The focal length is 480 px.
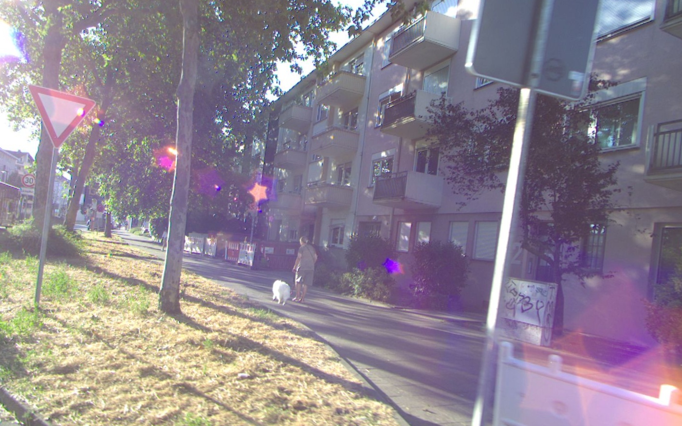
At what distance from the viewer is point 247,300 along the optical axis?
1000cm

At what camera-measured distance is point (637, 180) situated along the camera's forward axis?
1126cm

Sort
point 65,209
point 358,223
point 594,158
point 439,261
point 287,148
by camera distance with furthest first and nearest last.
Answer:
1. point 287,148
2. point 65,209
3. point 358,223
4. point 439,261
5. point 594,158

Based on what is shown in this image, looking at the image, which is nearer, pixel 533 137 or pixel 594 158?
pixel 533 137

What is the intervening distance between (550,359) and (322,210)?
20.7 m

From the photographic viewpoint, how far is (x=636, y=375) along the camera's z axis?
24.4 ft

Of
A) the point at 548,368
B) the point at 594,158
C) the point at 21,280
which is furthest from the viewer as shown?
the point at 594,158

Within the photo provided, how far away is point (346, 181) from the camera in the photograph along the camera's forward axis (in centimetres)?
2861

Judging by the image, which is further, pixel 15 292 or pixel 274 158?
pixel 274 158

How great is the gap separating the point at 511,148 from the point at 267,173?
32.3 metres

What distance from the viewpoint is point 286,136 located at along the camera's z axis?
36316 millimetres

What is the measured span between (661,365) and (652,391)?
4.02 feet

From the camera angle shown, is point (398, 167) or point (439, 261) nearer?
point (439, 261)

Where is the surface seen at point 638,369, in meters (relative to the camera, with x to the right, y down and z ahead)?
(4.78, 2.44, 8.04)

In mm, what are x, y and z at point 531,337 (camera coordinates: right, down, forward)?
(3435, 2185, 8912)

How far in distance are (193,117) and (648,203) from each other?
972 cm

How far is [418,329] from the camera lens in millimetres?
9260

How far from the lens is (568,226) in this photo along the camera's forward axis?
9639 millimetres

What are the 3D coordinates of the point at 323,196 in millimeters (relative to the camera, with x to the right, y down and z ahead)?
(-929, -805, 24372)

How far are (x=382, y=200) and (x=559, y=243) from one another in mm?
9135

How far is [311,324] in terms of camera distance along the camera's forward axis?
27.5ft

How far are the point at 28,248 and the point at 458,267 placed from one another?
1233 cm

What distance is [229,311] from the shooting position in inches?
326
